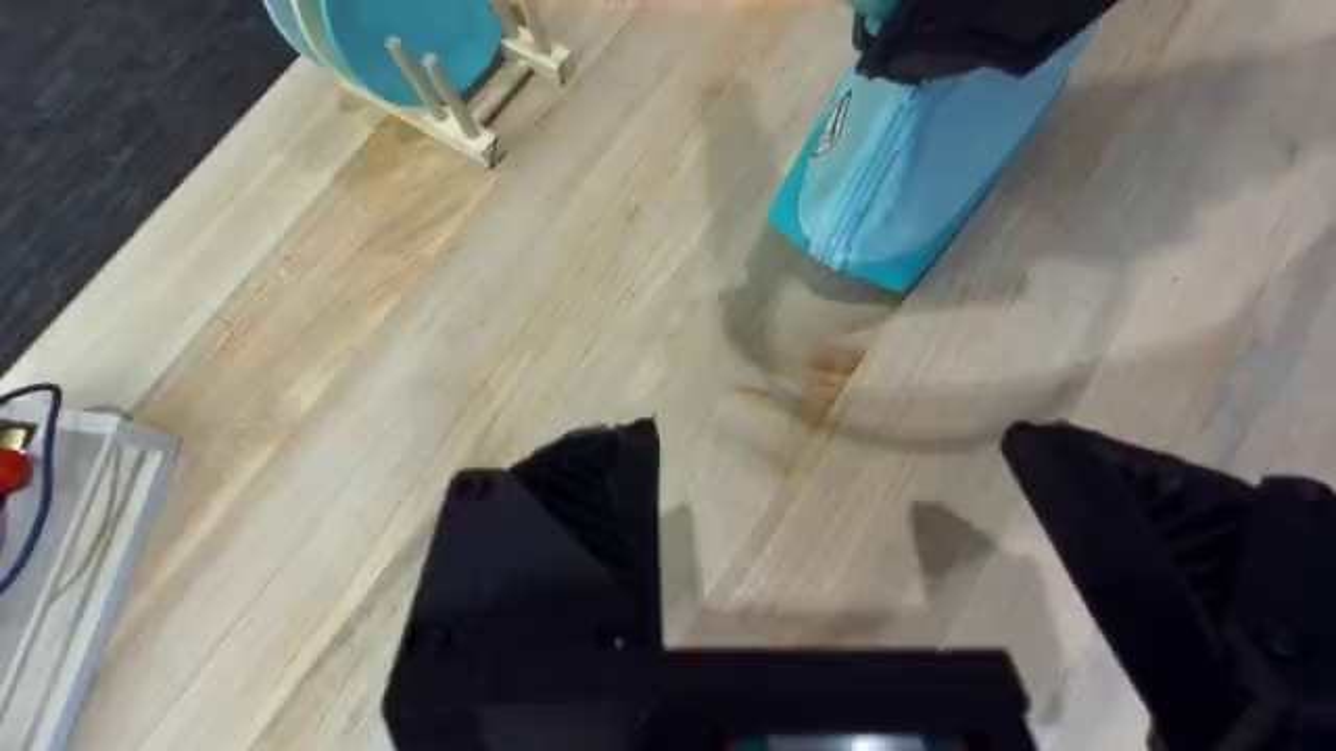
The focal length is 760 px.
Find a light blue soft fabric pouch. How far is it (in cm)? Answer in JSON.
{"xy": [907, 153], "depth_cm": 29.7}
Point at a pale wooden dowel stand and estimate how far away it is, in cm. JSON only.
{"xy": [451, 117], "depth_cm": 42.7}
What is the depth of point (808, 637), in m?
0.328
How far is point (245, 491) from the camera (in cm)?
39.2
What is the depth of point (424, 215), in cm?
43.4
